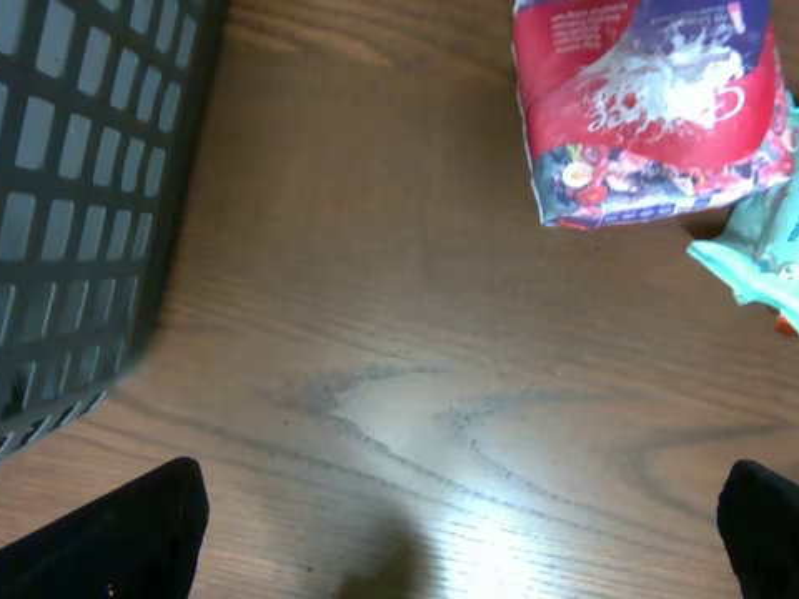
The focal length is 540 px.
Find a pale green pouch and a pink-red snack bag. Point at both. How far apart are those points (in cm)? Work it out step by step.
Pale green pouch: at (778, 255), depth ~ 28.5 cm
Pink-red snack bag: at (651, 92), depth ~ 26.7 cm
Difference across the image ~ 10.8 cm
Depth difference = 28.5 - 26.7 = 1.8 cm
Total distance = sqrt(difference across the image**2 + depth difference**2) = sqrt(10.8**2 + 1.8**2) = 10.9 cm
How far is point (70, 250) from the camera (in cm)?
23.9
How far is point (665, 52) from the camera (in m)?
0.266
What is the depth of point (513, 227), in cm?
33.7
